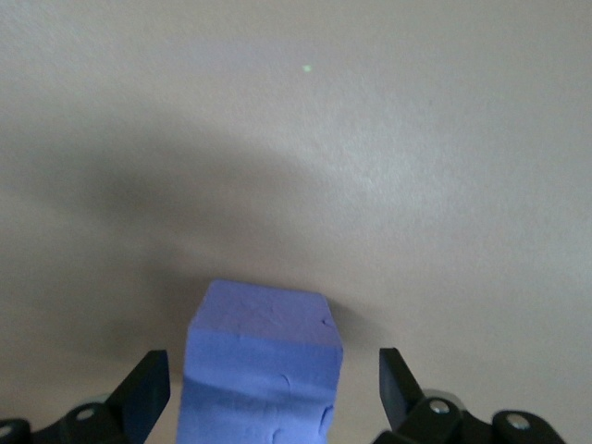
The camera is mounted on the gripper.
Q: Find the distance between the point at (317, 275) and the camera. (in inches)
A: 7.4 in.
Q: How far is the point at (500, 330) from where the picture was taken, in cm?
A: 19.9 cm.
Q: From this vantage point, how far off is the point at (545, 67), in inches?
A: 7.0 in.
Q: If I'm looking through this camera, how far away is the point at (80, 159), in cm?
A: 17.0 cm.
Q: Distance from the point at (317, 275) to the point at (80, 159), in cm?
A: 12.9 cm.
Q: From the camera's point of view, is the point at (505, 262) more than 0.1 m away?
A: Yes.
